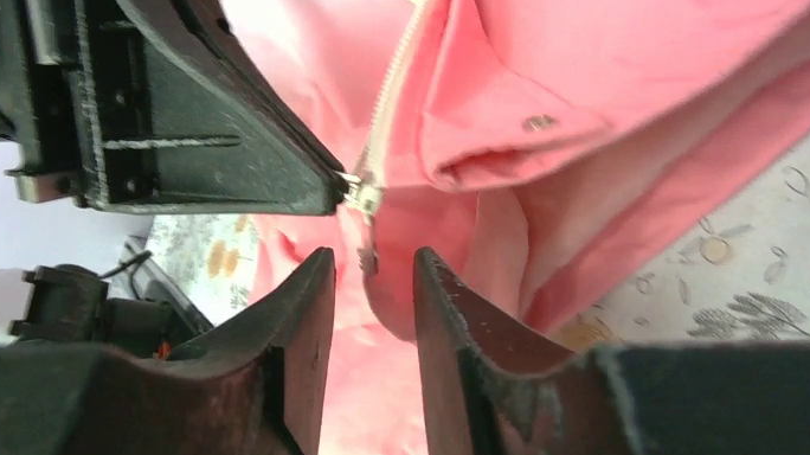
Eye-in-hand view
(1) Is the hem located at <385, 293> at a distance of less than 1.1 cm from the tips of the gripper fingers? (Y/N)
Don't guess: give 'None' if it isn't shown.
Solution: N
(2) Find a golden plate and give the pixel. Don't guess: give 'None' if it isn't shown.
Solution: None
